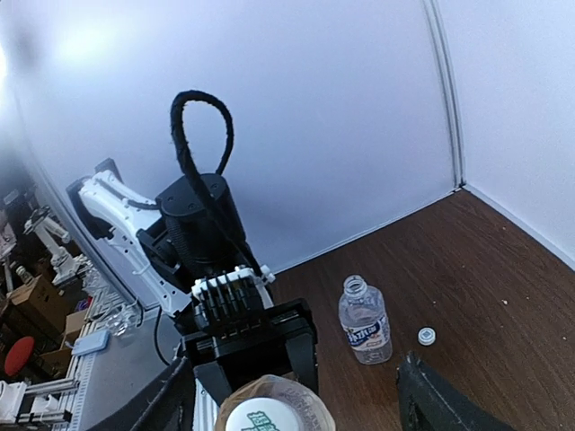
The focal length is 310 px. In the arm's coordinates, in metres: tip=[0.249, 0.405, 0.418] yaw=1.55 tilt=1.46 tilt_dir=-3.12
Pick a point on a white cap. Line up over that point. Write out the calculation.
White cap: at (254, 413)
Where the gripper would land: below the picture
Offset right in the picture ≈ -0.023 m
Offset up in the picture ≈ -0.005 m, ignoring height (the point only appears above the landing spot because of the viewpoint)
Picture right, in the arm's axes = (cos(yaw), sin(yaw)) = (cos(1.55), sin(1.55)) = (0.021, 1.000)
Picture up, in the arm's axes = (-sin(yaw), cos(yaw)) = (-1.000, 0.021)
Move = offset right × picture right + offset up × picture up = -0.023 × (0.021, 1.000) + (-0.005) × (-1.000, 0.021) = (0.005, -0.023) m
Goal = tip + move = (0.249, 0.405) + (0.005, -0.023) = (0.254, 0.382) m
Length of the move = √(0.005² + (-0.023)²) = 0.024 m
Lined up to begin with (within 0.02 m)? 0.024 ≥ 0.02, so no
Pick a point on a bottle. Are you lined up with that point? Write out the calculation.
Bottle: at (364, 321)
Where the gripper would land: below the picture
Offset right in the picture ≈ 0.016 m
Offset up in the picture ≈ 0.214 m
Picture right, in the arm's axes = (cos(yaw), sin(yaw)) = (cos(1.55), sin(1.55)) = (0.021, 1.000)
Picture up, in the arm's axes = (-sin(yaw), cos(yaw)) = (-1.000, 0.021)
Move = offset right × picture right + offset up × picture up = 0.016 × (0.021, 1.000) + 0.214 × (-1.000, 0.021) = (-0.214, 0.020) m
Goal = tip + move = (0.249, 0.405) + (-0.214, 0.020) = (0.035, 0.425) m
Length of the move = √((-0.214)² + 0.020²) = 0.215 m
Lined up (within 0.02 m)? 0.215 ≥ 0.02, so no
